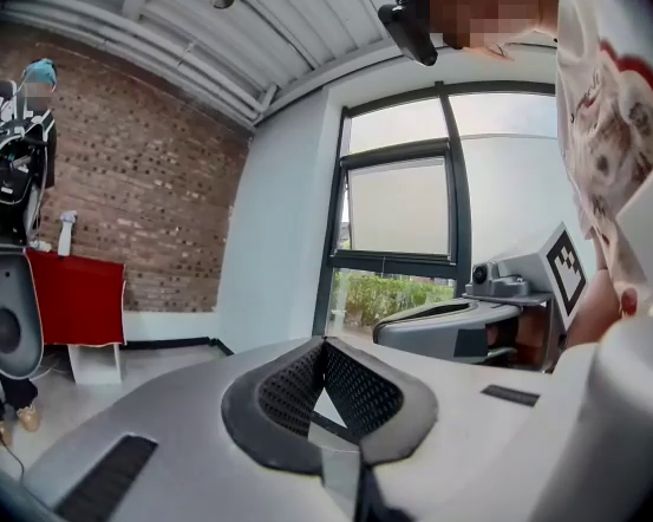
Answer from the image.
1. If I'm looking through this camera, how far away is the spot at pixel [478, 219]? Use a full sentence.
The picture puts the spot at pixel [478, 219] at a depth of 867 millimetres.
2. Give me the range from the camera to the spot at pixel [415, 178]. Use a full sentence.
The depth of the spot at pixel [415, 178] is 1125 millimetres.
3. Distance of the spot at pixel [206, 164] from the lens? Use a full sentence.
The estimated depth of the spot at pixel [206, 164] from the camera is 1441 millimetres.
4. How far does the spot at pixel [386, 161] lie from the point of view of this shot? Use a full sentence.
The z-distance from the camera to the spot at pixel [386, 161] is 1191 millimetres.
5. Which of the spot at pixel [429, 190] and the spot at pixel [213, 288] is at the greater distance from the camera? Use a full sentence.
As for the spot at pixel [429, 190] and the spot at pixel [213, 288], the farther away is the spot at pixel [213, 288].
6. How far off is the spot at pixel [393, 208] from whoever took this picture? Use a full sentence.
The picture puts the spot at pixel [393, 208] at a depth of 1198 millimetres.
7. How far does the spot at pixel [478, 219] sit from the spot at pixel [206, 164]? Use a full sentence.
Between the spot at pixel [206, 164] and the spot at pixel [478, 219], the distance is 2342 millimetres.
